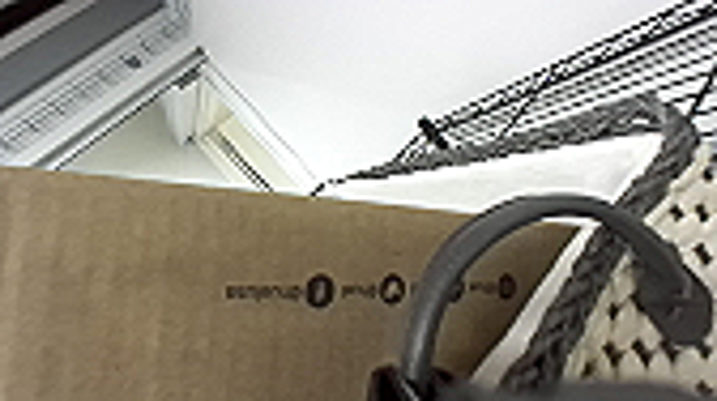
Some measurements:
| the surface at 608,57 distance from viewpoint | 503 millimetres |
